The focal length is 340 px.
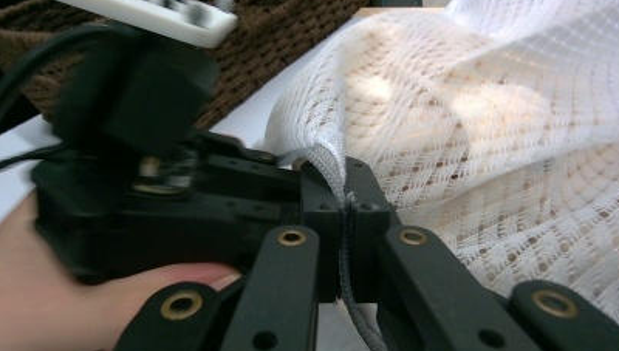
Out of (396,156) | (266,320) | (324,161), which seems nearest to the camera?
(266,320)

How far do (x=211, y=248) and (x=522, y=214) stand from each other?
156 mm

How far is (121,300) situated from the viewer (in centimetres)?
8.6

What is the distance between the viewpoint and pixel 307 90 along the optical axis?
0.15 metres

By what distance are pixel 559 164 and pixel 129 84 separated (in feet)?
0.69

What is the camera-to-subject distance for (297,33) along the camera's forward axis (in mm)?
381

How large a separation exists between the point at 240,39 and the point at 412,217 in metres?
0.24

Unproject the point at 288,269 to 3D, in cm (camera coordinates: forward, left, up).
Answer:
(7.8, 0.5, -2.2)

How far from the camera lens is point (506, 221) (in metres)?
0.17

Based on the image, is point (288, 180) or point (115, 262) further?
point (288, 180)

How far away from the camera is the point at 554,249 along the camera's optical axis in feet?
0.51

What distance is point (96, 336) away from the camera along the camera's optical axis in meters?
0.09

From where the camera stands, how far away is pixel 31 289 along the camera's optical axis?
0.288 ft

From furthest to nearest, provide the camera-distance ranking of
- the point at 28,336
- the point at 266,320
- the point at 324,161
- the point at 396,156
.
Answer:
the point at 396,156
the point at 324,161
the point at 28,336
the point at 266,320

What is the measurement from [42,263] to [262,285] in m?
0.06

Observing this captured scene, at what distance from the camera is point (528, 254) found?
0.15 m

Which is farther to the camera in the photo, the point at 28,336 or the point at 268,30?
the point at 268,30

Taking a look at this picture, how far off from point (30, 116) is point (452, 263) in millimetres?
605

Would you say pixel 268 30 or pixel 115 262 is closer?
pixel 115 262

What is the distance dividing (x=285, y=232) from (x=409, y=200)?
0.10m

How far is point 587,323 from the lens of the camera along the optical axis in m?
0.06

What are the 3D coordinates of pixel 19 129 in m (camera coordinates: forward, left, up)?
(0.445, 0.383, 0.061)

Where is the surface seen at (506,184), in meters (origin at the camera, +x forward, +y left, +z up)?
(0.178, -0.106, -0.005)
